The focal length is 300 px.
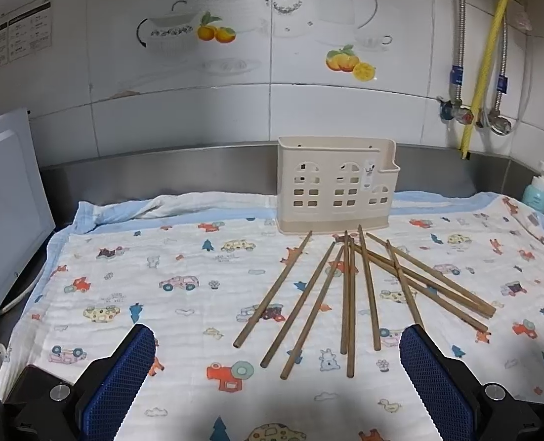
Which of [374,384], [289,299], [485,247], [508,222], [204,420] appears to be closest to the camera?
[204,420]

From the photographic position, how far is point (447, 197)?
0.639 m

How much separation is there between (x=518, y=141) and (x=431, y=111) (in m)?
0.317

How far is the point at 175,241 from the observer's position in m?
0.455

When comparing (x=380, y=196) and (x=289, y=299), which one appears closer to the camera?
(x=289, y=299)

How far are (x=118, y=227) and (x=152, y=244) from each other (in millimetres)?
104

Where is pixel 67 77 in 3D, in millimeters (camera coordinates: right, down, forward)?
(-376, -272, 424)

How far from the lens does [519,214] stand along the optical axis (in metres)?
0.521

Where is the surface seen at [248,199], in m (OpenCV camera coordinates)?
(-0.042, -0.039, 0.551)

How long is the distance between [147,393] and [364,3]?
667mm

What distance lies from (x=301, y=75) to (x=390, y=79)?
0.180 meters

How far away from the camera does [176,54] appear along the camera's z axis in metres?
0.451

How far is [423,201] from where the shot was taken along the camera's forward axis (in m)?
0.603

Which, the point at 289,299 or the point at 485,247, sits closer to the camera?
the point at 289,299

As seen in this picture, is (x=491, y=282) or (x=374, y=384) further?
(x=491, y=282)

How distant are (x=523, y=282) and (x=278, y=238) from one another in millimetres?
415

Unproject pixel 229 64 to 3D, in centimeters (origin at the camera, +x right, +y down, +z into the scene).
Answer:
(-7.4, -27.1, 47.5)

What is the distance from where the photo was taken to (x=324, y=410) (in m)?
0.226

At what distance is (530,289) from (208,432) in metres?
0.489

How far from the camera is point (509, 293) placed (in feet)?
1.119

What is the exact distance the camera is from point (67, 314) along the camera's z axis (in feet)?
1.005

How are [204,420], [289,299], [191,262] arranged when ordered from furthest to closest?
[191,262] > [289,299] > [204,420]

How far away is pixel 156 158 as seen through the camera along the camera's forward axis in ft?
1.666
